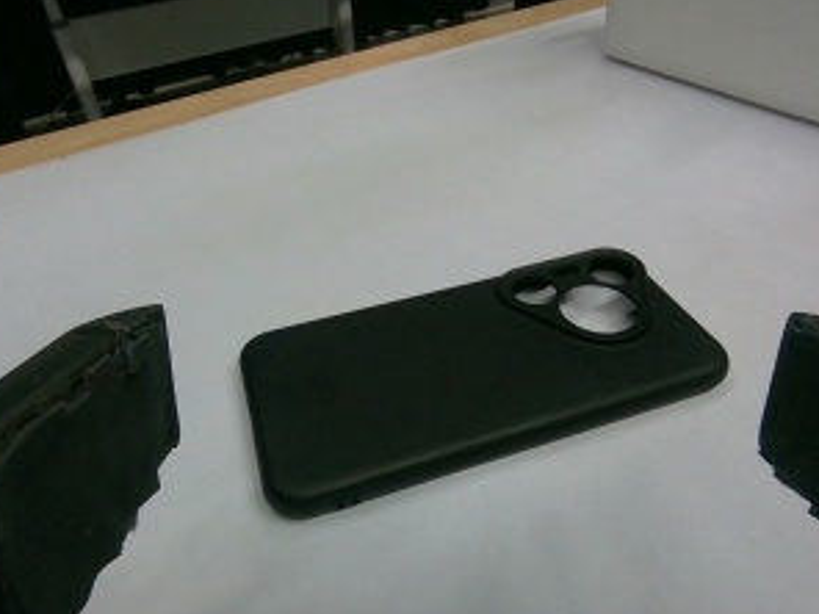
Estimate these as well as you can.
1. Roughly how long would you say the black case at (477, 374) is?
Probably 16.0 cm.
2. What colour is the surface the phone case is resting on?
White or pale grey.
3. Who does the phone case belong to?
Can't tell from the photo.
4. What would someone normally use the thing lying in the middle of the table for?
It's a phone case, used to protect a phone from knocks and scratches.
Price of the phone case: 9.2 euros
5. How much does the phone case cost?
The phone case costs 9.2 euros.
